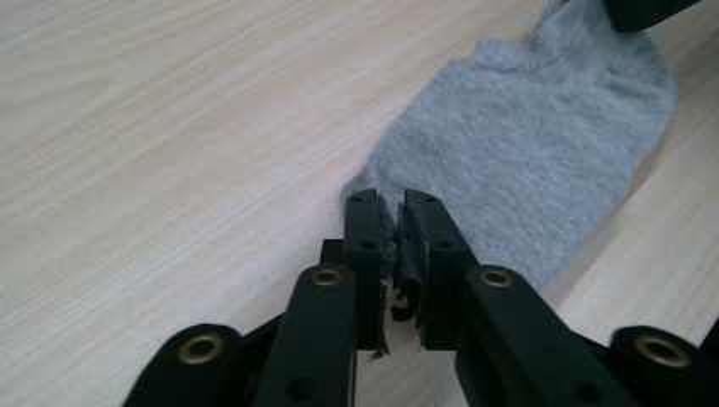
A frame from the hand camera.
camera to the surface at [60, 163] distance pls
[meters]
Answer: 0.151 m
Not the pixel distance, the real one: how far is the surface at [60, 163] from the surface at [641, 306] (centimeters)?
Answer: 22.9 cm
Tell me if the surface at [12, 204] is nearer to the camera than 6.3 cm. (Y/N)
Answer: N
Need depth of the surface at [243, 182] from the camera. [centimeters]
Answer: 14.8 cm
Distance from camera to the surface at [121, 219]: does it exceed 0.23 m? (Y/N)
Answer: N
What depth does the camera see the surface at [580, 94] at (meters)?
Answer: 0.161 m
